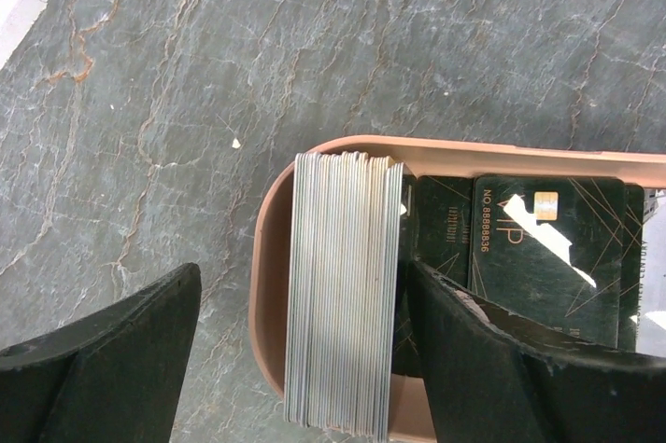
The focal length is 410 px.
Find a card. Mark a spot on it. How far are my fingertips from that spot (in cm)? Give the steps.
Where the fingertips would meet: at (301, 271), depth ~ 14.9 cm
Card: at (546, 224), depth ~ 15.6 cm
Ahead = object depth - fingertip depth = 15.6 - 14.9 = 0.7 cm
Right of the fingertips ~ 9.5 cm
Down from the fingertips ~ -1.7 cm
Total distance = sqrt(ahead**2 + right**2 + down**2) = sqrt(0.7**2 + 9.5**2 + (-1.7)**2) = 9.7 cm
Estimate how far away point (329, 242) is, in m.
0.12
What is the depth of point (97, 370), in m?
0.07
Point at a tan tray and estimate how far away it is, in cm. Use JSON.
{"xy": [654, 170], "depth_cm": 14.0}
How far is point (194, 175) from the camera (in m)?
0.19
